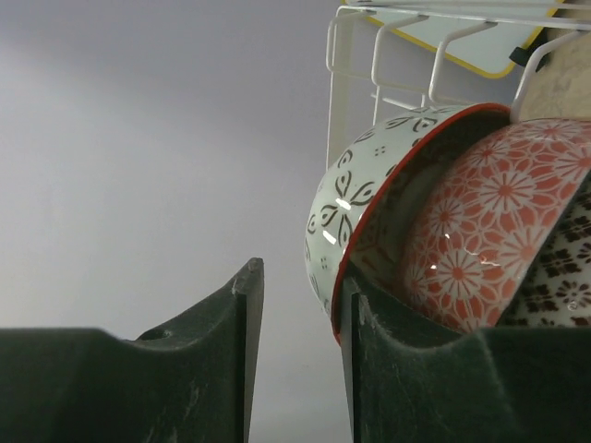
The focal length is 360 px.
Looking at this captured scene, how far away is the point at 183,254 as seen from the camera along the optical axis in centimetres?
53.9

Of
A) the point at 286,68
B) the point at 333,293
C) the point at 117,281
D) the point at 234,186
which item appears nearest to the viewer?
the point at 333,293

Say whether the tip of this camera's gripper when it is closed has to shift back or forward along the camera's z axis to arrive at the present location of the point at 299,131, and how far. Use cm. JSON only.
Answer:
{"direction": "forward", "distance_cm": 32.7}

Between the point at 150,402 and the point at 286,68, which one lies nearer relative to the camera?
the point at 150,402

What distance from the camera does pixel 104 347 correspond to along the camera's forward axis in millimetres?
38

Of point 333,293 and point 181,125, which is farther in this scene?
point 181,125

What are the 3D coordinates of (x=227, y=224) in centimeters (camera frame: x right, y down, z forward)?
(-10.6, -0.2, 52.2)

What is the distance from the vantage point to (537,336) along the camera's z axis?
0.111 ft

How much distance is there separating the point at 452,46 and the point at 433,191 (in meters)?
0.348

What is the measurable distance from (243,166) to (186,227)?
0.408 feet

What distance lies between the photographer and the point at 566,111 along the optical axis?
1.021 ft

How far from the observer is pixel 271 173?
49.6 centimetres

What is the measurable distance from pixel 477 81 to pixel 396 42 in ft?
0.356

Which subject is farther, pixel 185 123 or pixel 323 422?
pixel 323 422

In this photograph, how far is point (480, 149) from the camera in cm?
11.4

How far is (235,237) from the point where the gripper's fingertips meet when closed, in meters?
0.389

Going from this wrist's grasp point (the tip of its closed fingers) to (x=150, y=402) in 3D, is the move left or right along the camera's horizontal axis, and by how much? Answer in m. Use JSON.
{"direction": "left", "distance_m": 0.019}

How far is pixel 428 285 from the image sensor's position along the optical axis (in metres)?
0.107

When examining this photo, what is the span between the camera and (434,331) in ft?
0.245

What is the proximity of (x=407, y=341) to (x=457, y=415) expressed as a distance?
0.022 metres

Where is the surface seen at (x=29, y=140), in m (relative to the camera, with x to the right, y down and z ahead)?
(-0.385, -0.121, 0.506)

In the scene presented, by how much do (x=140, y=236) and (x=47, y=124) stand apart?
198mm

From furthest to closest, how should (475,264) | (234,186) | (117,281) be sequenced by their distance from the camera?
(117,281)
(234,186)
(475,264)

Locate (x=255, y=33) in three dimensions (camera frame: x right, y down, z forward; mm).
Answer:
(-58, -240, 448)

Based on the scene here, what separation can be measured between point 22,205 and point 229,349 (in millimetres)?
607

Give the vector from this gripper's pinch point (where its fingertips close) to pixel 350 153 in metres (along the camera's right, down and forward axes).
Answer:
(0.020, -0.044, -0.010)

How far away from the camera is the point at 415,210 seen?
0.132 m
